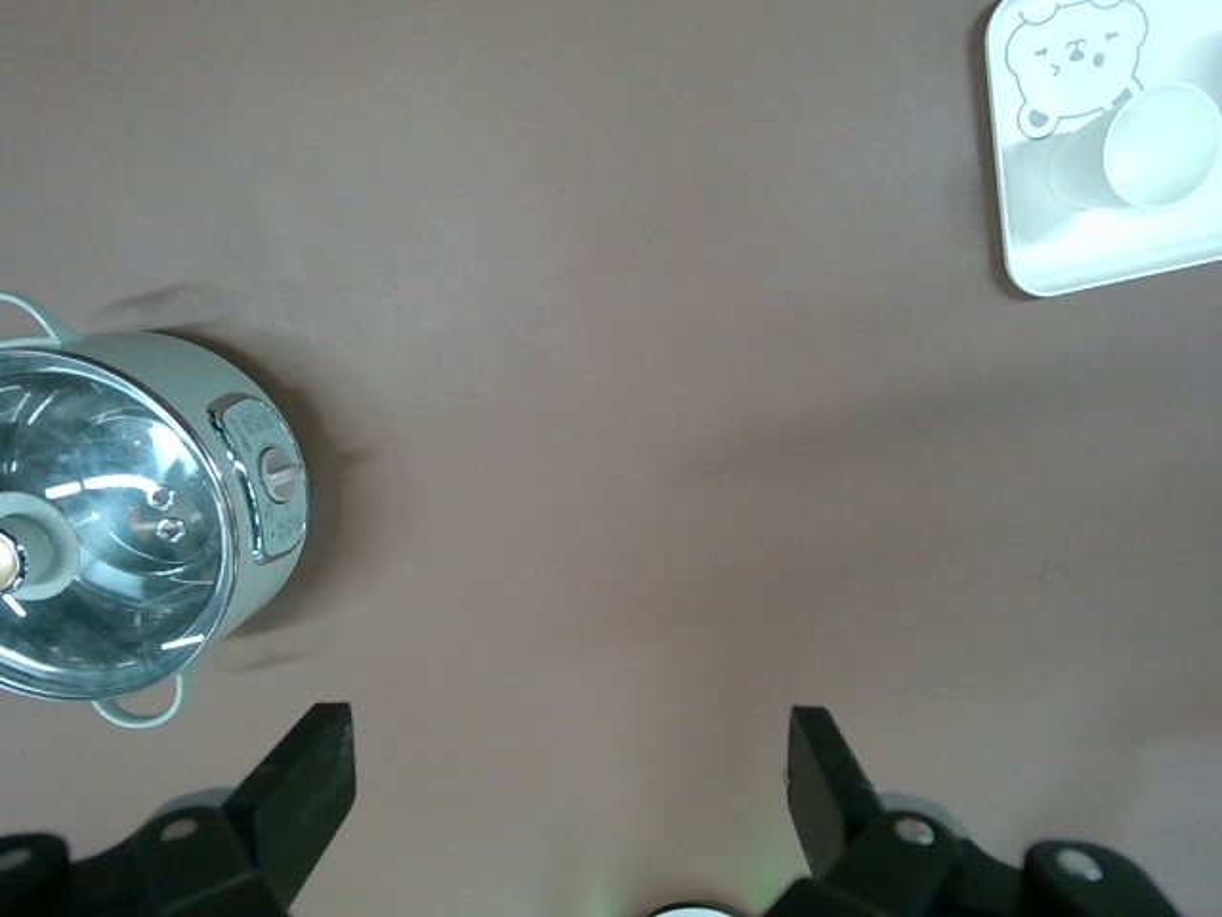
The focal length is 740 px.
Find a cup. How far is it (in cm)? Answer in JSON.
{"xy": [1142, 153], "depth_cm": 47.8}
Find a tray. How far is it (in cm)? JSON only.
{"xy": [1117, 48], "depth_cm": 54.0}
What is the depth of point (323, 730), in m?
0.139
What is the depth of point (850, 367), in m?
0.593
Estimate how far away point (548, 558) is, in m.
0.628
